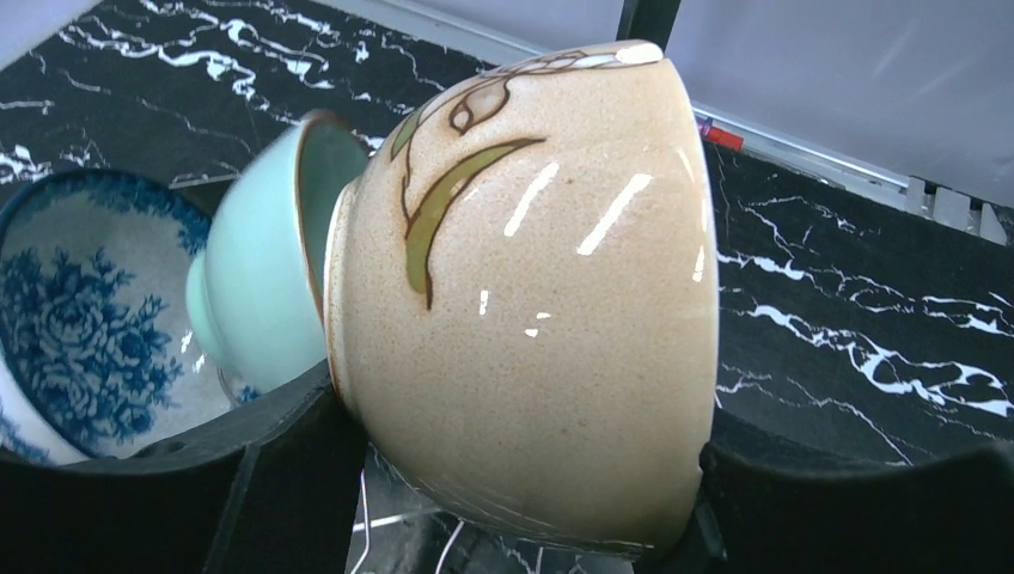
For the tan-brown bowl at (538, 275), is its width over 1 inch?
Yes.
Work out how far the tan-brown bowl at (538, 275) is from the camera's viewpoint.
Roughly 74 millimeters from the viewpoint.
